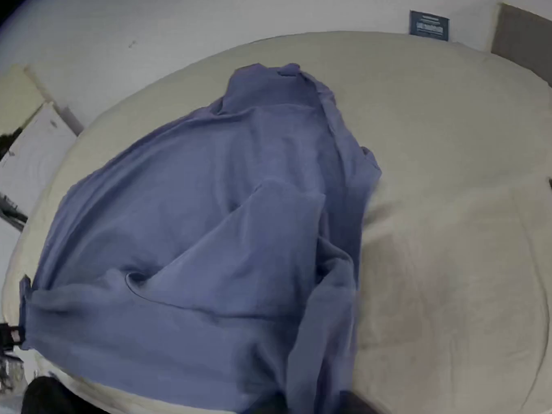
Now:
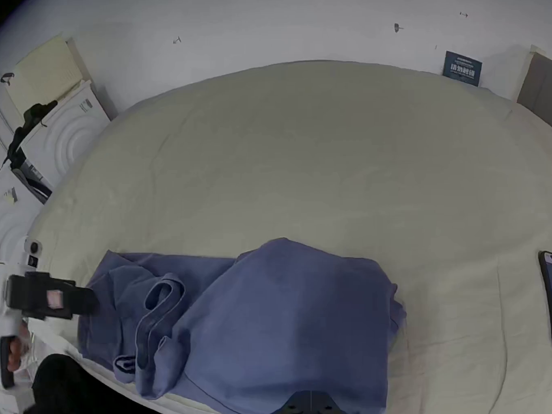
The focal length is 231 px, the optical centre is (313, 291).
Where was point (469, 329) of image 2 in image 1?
[495, 265]
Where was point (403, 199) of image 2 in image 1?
[383, 130]
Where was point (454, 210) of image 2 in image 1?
[445, 137]
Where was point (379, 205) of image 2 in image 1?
[355, 140]
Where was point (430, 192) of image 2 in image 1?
[414, 122]
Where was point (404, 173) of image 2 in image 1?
[380, 108]
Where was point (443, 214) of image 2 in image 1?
[434, 141]
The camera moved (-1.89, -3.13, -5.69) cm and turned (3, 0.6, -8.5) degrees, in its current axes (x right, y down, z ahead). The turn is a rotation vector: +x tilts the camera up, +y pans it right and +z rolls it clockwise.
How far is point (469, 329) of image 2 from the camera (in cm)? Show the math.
In image 1: (495, 265)
Lens distortion: too large to triangulate
Depth ≈ 20.7 cm
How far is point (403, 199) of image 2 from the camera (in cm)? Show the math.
In image 1: (383, 130)
Lens distortion: too large to triangulate
Depth ≈ 27.2 cm
